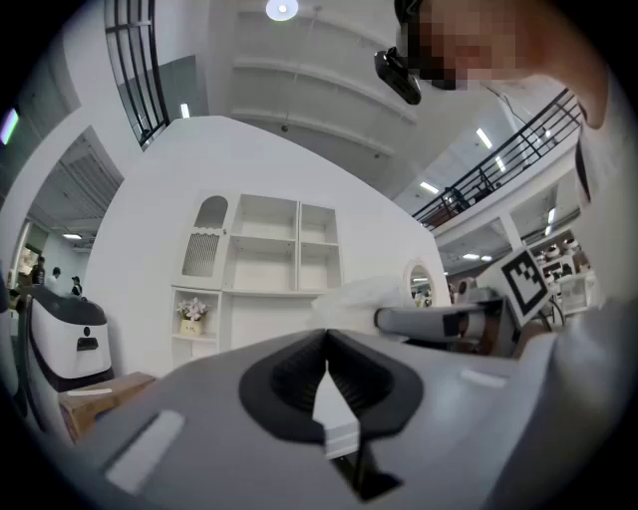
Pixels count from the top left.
what is the distance from camera to pixel column 406, row 199 minus the distance to pixel column 325, row 248
[metres] Digits only.

4.51

Pixel column 385, row 218 and pixel column 373, row 127: which of them is farther from the lens?

pixel column 373, row 127

Which of pixel column 215, row 240 and pixel column 350, row 199 is at the greater distance from the camera?

pixel column 350, row 199

